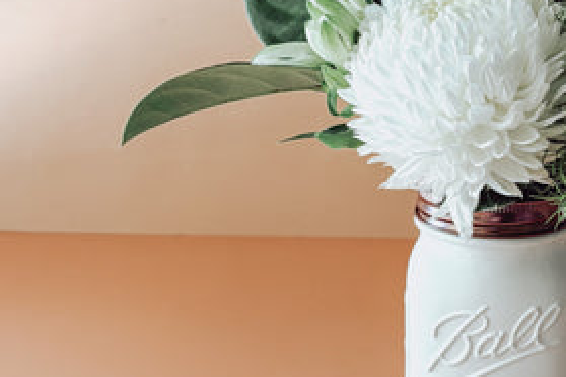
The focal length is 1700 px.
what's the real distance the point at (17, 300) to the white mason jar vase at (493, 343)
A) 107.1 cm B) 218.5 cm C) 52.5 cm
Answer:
C)
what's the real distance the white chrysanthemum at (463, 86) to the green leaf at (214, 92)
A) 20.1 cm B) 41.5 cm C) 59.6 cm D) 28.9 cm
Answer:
A)
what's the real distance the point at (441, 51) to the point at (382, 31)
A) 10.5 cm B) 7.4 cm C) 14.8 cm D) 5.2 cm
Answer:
D)
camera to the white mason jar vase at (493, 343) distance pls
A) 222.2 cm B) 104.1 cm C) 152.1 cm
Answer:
B)
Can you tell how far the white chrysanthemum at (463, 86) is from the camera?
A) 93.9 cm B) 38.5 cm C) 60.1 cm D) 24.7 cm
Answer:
A)
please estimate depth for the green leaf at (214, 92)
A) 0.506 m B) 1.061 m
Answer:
B)
